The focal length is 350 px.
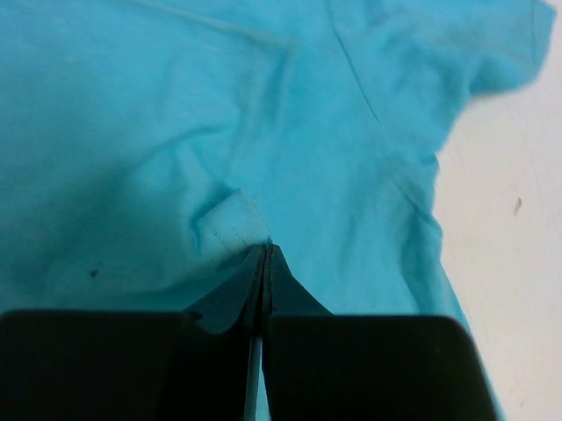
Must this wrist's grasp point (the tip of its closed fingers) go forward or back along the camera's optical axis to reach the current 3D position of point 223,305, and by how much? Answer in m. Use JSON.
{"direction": "back", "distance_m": 0.068}

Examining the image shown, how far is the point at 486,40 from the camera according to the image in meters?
0.207

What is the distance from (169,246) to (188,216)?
0.049ft

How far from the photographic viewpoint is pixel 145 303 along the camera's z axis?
0.473 ft

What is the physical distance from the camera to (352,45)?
173mm

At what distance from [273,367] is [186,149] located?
0.132m

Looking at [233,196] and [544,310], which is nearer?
[233,196]

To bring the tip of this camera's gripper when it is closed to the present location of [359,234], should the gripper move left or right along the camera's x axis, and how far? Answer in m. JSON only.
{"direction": "right", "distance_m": 0.049}

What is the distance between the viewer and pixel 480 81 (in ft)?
0.591

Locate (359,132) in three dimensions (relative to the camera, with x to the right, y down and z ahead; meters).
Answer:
(0.041, -0.043, 0.179)

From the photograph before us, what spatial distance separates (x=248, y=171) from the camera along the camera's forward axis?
16.1 cm

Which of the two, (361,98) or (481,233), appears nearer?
(361,98)

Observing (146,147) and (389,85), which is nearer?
(146,147)

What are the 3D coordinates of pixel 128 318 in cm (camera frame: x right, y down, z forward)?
(-1.5, 1.0, 3.3)

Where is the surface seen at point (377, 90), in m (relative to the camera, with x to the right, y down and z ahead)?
(0.050, -0.065, 0.179)

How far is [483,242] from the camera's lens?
22.5cm

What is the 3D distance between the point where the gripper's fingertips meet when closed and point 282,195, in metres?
0.034

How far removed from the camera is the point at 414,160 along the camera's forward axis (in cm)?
18.9

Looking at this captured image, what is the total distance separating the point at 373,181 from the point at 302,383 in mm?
166

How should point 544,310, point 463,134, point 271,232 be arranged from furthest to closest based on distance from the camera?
point 544,310, point 463,134, point 271,232

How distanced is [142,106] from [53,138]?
3.6 centimetres

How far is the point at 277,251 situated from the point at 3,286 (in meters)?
0.104

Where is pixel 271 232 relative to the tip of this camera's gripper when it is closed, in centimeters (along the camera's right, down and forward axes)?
(0.2, -0.8, 1.9)

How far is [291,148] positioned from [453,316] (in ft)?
0.481

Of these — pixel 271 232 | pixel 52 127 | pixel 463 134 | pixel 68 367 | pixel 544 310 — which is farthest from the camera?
pixel 544 310

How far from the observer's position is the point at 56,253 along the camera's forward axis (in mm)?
134

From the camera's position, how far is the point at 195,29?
148 millimetres
